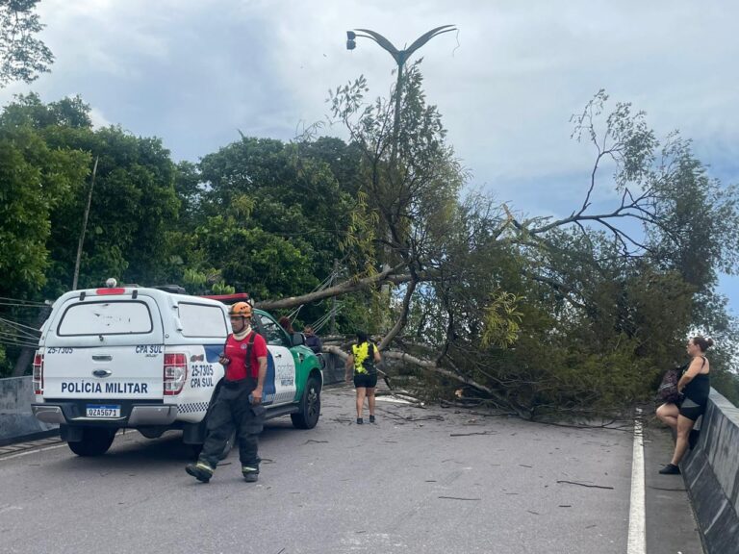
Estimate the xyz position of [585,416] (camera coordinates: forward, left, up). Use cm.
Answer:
(1367, -375, -243)

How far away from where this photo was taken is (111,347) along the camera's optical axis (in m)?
8.65

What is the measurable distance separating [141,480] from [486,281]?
773 cm

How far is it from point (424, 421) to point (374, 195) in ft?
13.6

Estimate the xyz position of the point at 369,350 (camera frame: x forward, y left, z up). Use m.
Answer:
(13.43, 0.01, -1.26)

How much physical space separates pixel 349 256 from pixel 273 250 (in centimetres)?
672

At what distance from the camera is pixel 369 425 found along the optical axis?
13.1 metres

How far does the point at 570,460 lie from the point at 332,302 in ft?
56.1

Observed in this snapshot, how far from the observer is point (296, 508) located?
22.7 feet

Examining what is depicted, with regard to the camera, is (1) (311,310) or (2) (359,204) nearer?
(2) (359,204)

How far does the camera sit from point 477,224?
14.9 metres

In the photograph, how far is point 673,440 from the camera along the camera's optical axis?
12.0m

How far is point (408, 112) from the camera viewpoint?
46.2 ft

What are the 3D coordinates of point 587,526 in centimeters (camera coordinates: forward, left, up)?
(654, -181, -207)

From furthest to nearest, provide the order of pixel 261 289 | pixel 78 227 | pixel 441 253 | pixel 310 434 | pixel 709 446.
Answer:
pixel 261 289 > pixel 78 227 > pixel 441 253 > pixel 310 434 > pixel 709 446

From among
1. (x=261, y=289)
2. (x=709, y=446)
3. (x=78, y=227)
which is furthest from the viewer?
(x=261, y=289)

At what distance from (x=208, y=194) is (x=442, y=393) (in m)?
20.9

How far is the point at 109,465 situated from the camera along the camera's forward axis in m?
9.07

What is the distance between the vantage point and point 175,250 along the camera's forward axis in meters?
22.5

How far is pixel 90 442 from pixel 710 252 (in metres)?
14.2

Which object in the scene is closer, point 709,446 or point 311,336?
point 709,446

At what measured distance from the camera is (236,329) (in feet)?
27.5
